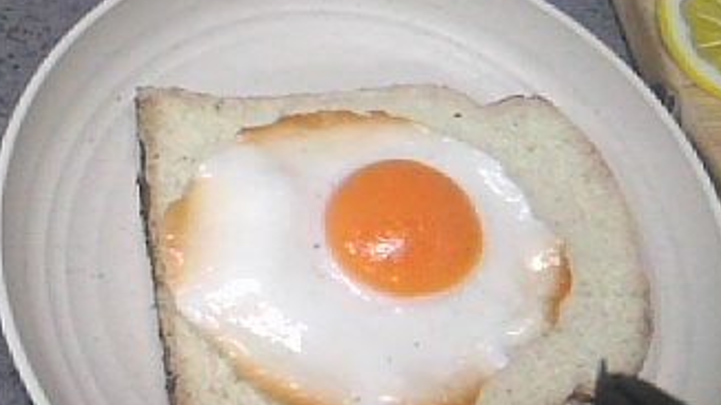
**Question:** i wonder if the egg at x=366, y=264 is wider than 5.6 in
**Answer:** No

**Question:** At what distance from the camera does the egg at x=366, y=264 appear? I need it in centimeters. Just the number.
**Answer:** 27.8

